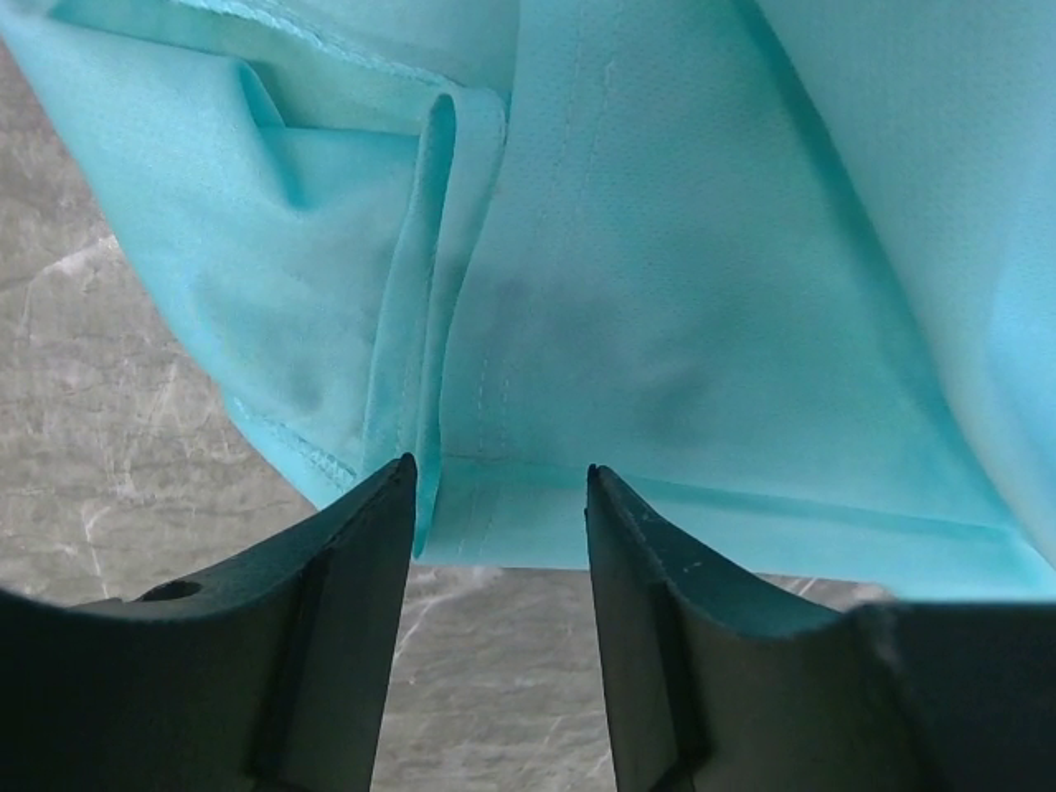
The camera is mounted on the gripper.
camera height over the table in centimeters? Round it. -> About 15 cm
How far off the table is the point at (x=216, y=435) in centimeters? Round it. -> About 0 cm
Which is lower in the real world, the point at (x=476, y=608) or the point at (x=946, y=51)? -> The point at (x=476, y=608)
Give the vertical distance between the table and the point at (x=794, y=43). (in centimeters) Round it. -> About 4 cm
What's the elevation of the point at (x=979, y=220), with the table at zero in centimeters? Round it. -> About 5 cm
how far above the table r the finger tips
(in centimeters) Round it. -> About 3 cm
